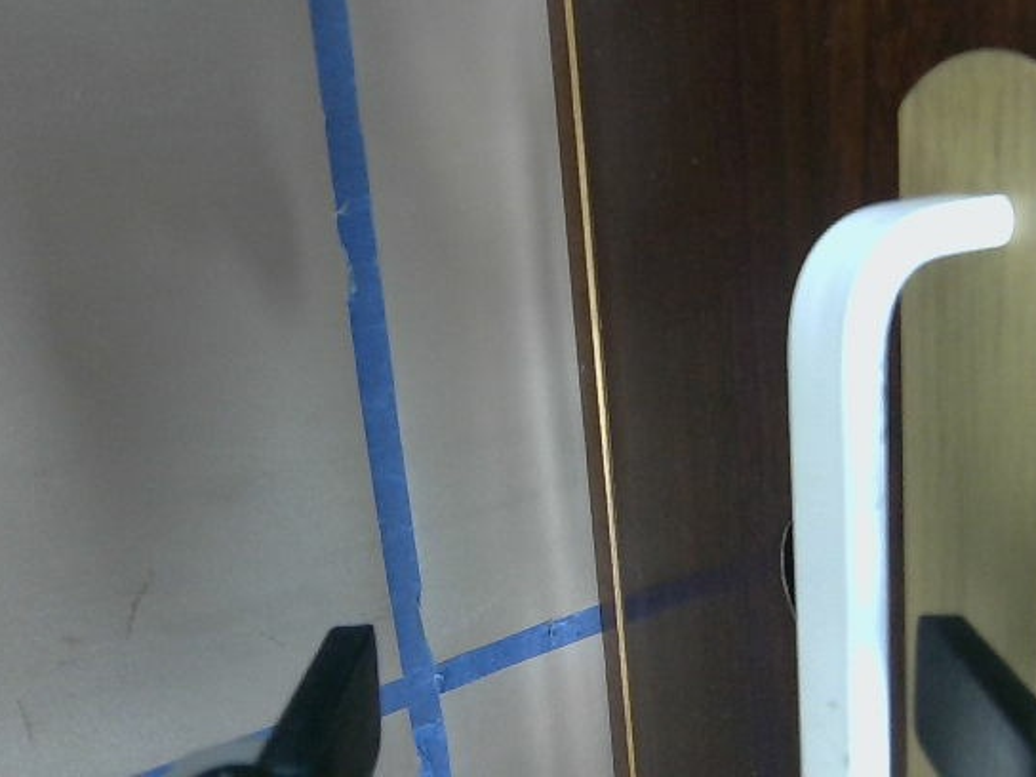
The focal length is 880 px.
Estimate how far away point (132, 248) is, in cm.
22.1
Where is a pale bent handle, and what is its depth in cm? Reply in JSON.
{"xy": [844, 492], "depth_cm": 12.4}
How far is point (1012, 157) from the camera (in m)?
0.127
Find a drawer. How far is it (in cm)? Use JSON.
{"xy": [722, 244], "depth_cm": 20.5}
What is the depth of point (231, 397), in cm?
23.7
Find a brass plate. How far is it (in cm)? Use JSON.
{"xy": [985, 358], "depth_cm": 13.5}
